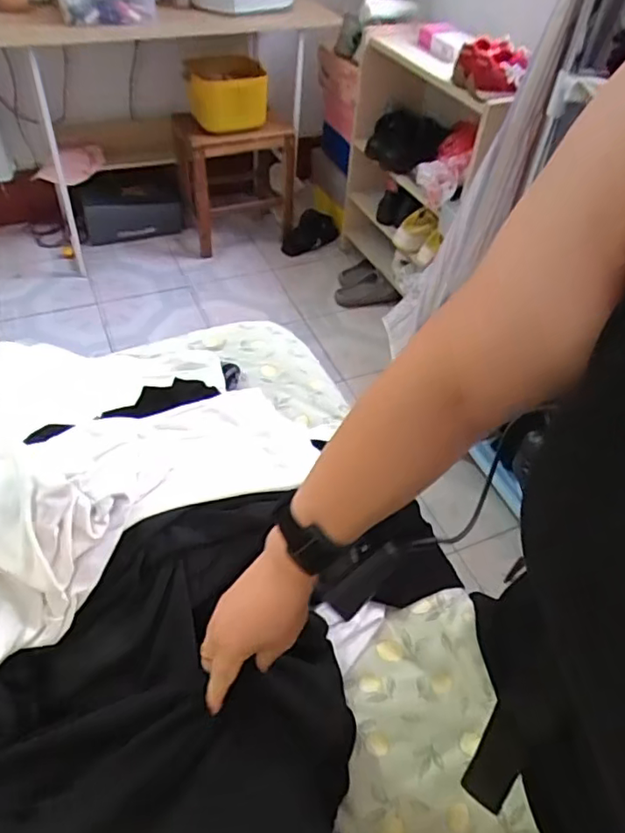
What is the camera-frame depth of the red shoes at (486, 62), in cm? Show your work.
Opposite edges: (454, 65), (527, 65)
Actual size parallel to the image plane ≈ 17.8 cm
Size in the image = 527 - 454 = 73 px
Focal length ≈ 580 px
Distance from the camera = focal length * actual size / size in the image = 580 * 17.8 / 73 = 141.4 cm
